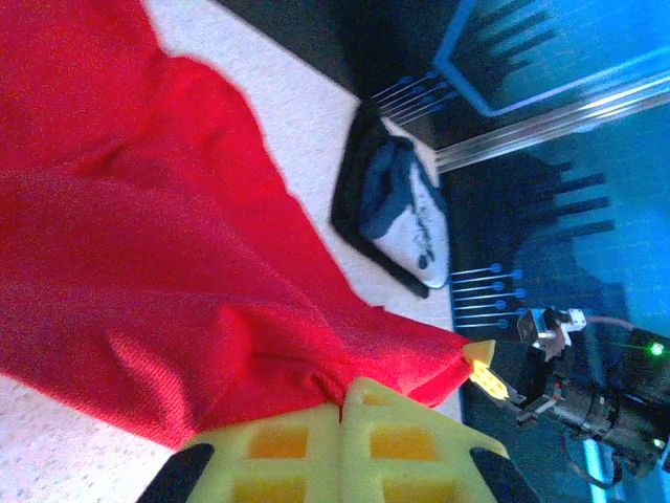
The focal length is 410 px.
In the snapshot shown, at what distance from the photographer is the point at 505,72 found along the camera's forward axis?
64.3 cm

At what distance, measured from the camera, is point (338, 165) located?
2.029 ft

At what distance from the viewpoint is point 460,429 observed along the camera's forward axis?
0.067m

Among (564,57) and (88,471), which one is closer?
(88,471)

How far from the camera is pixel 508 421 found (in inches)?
29.39

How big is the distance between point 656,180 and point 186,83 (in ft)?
2.371

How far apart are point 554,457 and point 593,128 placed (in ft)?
1.916

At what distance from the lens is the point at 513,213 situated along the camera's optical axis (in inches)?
31.64

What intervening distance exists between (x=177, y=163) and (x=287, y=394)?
1.062ft

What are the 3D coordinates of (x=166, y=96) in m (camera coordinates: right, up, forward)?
(-0.162, 0.148, 0.390)

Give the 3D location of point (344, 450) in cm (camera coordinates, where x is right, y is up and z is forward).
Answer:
(0.2, -3.0, 6.2)

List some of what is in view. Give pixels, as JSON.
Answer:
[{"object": "red cloth", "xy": [158, 263]}]

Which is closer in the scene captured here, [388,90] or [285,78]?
[285,78]

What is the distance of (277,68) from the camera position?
1.804ft

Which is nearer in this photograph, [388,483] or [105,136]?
[388,483]

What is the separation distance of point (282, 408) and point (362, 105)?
670 mm

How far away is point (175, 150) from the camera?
0.368 m

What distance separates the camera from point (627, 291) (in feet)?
2.171
